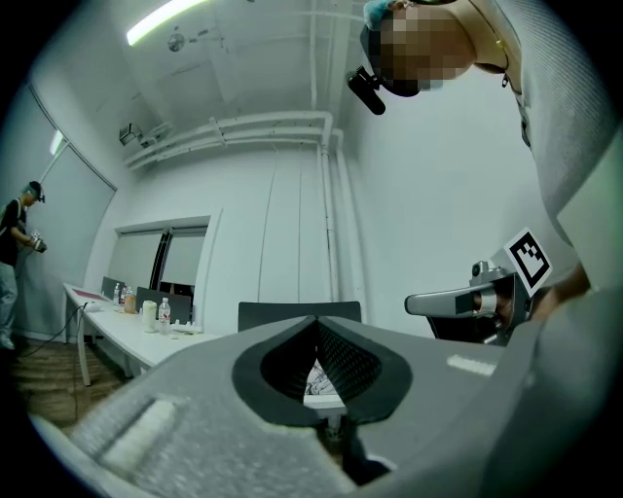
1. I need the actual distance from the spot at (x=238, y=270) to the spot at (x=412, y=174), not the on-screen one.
Just about 142.3 centimetres.
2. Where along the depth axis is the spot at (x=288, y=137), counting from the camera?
That's 155.8 centimetres.
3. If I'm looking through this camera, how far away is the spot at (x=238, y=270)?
Somewhere near 108.6 centimetres.
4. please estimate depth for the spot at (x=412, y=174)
Depth: 77.4 centimetres.
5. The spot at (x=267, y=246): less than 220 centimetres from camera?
Yes.
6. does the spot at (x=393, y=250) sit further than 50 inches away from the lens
No.
